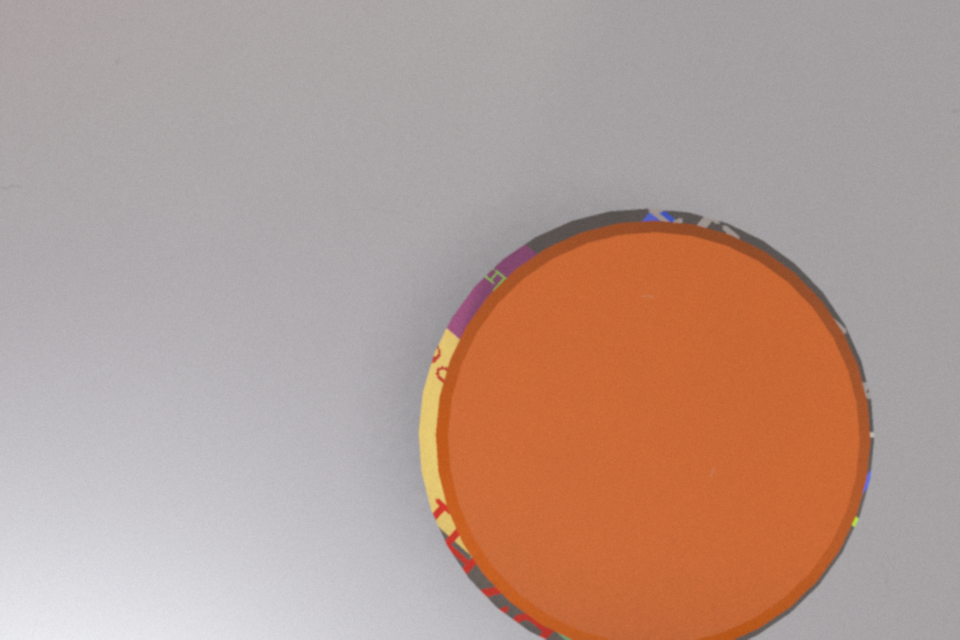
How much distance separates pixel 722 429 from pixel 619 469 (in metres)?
0.02

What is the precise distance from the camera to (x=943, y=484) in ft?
1.96

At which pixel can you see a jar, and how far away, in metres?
(646, 431), 0.469 metres

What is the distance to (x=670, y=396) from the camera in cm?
46.9

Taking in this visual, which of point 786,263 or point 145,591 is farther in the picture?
point 145,591

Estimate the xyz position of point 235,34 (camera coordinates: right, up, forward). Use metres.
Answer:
(-0.050, 0.058, 0.599)

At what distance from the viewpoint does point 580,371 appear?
1.538ft

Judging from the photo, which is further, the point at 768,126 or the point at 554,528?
the point at 768,126

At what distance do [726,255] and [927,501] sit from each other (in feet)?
0.48

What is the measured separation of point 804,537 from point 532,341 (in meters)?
0.05

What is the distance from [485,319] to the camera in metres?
0.47

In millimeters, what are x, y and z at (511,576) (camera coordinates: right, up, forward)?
(5, -41, 468)

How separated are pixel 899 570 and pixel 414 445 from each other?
0.10m

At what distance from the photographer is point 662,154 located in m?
0.60

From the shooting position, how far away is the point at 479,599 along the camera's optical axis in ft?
1.96

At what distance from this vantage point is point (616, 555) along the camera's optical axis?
0.47m

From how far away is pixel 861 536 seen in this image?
597 mm
